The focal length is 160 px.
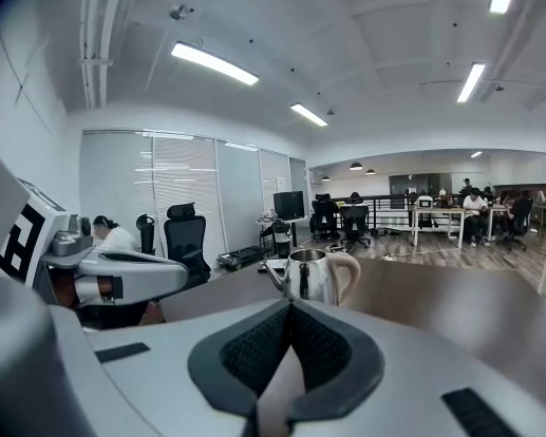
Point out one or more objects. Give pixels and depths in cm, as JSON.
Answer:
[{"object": "kettle", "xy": [313, 274], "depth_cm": 34.9}]

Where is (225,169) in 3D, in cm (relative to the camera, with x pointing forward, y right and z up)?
(303.3, -93.2, 94.9)

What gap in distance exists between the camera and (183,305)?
48.9cm

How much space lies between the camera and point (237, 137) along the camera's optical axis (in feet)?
10.426

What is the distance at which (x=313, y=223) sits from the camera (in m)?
3.994

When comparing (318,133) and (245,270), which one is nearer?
(245,270)

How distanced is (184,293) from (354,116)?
527.4 cm

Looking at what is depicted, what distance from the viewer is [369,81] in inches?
101.11

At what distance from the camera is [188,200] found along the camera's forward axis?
2.561m

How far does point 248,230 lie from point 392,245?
9.928 feet

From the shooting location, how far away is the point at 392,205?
4224 millimetres

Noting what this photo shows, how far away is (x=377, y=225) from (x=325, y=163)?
2.495 m

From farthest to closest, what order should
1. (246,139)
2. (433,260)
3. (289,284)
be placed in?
(246,139) → (433,260) → (289,284)

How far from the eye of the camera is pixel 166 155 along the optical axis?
226.3 centimetres

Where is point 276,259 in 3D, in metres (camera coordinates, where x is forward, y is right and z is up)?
(0.856, 0.015, -0.221)

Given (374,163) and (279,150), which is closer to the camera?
(279,150)

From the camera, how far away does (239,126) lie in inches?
125.17

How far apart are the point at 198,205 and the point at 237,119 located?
1979 millimetres
